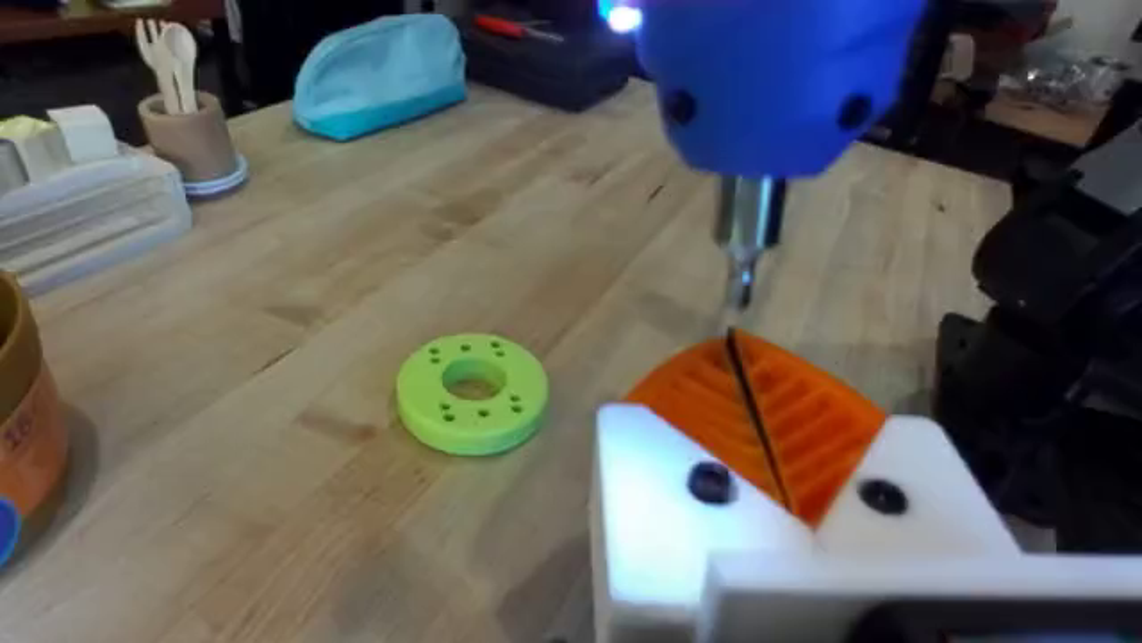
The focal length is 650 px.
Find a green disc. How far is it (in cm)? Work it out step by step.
Pixel: (470, 377)
Endpoints: (397, 394), (546, 394)
Size in pixels = 546 - 397 = 149 px
Physical size ~ 8.6 cm
Depth = focal length * physical size / size in pixels = 650 * 8.6 / 149 = 37.5 cm
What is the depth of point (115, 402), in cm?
36.1
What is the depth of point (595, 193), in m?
0.644
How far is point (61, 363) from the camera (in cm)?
37.9
